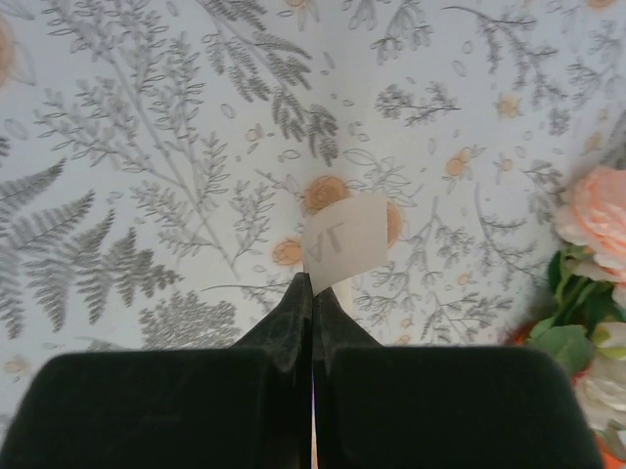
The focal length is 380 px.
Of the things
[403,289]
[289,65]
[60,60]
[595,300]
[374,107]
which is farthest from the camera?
[595,300]

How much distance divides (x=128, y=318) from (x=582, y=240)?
1.000 ft

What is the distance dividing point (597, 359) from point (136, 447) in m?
0.356

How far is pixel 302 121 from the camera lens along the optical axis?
0.200 m

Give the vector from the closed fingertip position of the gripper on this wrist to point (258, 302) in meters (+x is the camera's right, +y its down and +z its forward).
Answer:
(-0.033, 0.023, 0.090)

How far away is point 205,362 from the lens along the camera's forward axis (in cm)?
3.3

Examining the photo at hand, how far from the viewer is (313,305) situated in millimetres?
111

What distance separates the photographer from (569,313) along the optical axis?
0.315m

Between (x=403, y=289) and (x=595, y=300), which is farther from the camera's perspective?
(x=595, y=300)

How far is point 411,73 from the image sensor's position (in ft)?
0.682

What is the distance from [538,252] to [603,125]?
0.102 m

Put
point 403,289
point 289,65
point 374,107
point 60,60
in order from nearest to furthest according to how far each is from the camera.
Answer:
1. point 60,60
2. point 289,65
3. point 374,107
4. point 403,289

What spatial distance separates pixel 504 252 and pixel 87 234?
281 mm

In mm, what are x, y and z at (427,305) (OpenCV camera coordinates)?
(90, 53, 290)

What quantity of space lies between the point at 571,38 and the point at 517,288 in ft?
0.611

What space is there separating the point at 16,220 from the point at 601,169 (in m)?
0.367

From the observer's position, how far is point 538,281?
0.323 meters

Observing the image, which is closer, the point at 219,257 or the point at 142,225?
the point at 142,225

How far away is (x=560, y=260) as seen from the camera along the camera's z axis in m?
0.311

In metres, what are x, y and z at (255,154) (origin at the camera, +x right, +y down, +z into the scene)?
(-0.028, -0.042, 0.200)

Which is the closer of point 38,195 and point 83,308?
point 38,195

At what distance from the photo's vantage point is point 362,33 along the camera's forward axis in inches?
7.52

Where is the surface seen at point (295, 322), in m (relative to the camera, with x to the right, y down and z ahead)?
(-0.003, 0.022, 0.096)

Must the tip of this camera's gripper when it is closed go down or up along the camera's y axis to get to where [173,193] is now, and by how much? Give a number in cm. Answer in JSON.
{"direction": "up", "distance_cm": 4.0}

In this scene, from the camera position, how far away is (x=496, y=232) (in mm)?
281

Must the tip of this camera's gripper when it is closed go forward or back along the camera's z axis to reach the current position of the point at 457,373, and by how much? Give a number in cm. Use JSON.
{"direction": "back", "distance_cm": 11.7}

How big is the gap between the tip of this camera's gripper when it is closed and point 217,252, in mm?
86
